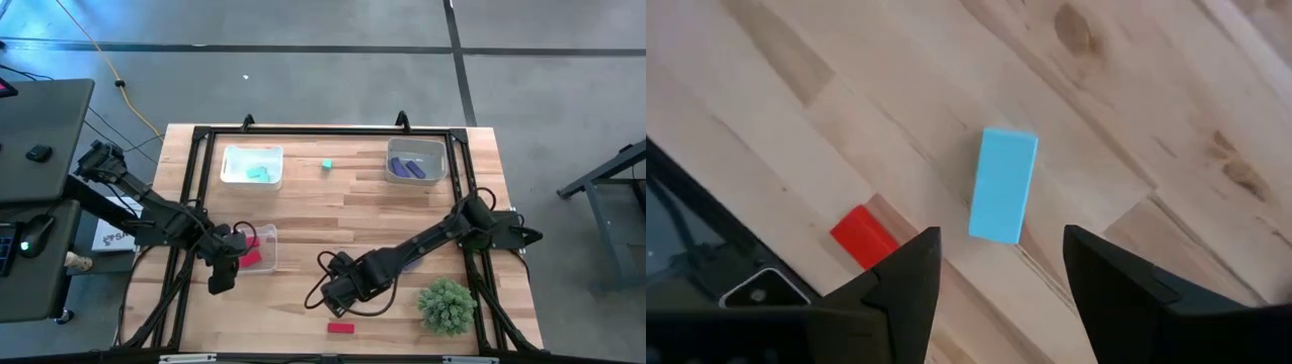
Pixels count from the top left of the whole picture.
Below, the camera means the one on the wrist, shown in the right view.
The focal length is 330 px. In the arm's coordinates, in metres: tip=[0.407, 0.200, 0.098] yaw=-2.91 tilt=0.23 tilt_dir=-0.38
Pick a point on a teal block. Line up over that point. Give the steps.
Teal block: at (1001, 187)
Going straight down, the gripper lands at: (1020, 188)
Error right in the image ≈ -0.010 m
Error up in the image ≈ 0.000 m
Image right, in the arm's axes = (cos(yaw), sin(yaw)) = (cos(-2.91), sin(-2.91)) = (-0.973, -0.230)
Image up, in the arm's axes = (-sin(yaw), cos(yaw)) = (0.230, -0.973)
Move = error right × image right + error up × image up = -0.010 × (-0.973, -0.230) + 0.000 × (0.230, -0.973) = (0.010, 0.002) m
Target = tip + move = (0.407, 0.200) + (0.010, 0.002) = (0.417, 0.202) m
Distance to move = √(0.010² + 0.002²) = 0.010 m
Lined up to begin with (within 0.02 m)? 0.010 < 0.02, so yes
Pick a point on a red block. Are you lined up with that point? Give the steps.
Red block: at (864, 235)
Going straight down, the gripper lands at: (1020, 188)
Error right in the image ≈ -0.100 m
Error up in the image ≈ -0.039 m
Image right, in the arm's axes = (cos(yaw), sin(yaw)) = (cos(-2.91), sin(-2.91)) = (-0.973, -0.230)
Image up, in the arm's axes = (-sin(yaw), cos(yaw)) = (0.230, -0.973)
Move = error right × image right + error up × image up = -0.100 × (-0.973, -0.230) + (-0.039) × (0.230, -0.973) = (0.088, 0.061) m
Target = tip + move = (0.407, 0.200) + (0.088, 0.061) = (0.495, 0.261) m
Distance to move = √(0.088² + 0.061²) = 0.107 m
Lined up (within 0.02 m)? 0.107 ≥ 0.02, so no
